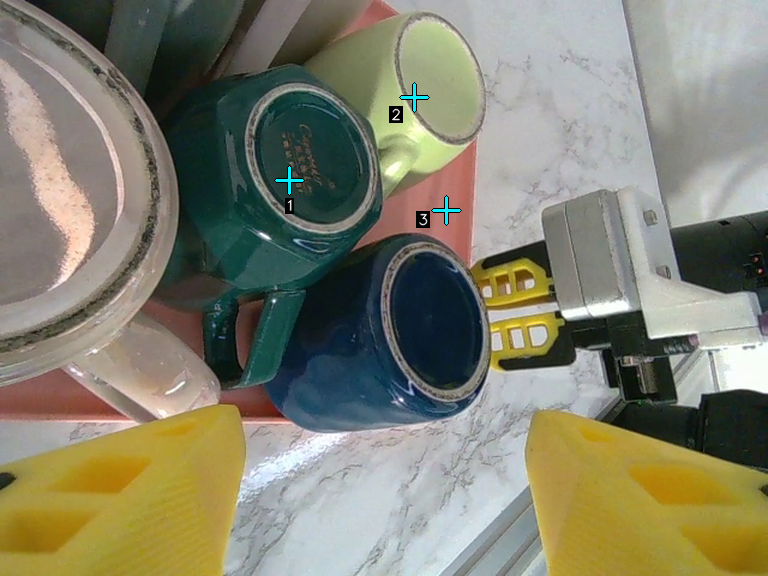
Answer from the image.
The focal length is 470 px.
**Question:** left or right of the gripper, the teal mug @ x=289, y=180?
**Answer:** left

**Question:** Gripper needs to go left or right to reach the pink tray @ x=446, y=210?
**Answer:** right

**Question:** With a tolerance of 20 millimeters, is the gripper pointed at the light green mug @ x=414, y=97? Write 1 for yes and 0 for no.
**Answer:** 0

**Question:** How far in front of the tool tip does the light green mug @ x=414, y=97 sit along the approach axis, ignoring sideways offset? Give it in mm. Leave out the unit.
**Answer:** 132

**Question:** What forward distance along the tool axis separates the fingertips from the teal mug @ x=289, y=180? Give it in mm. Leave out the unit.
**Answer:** 68

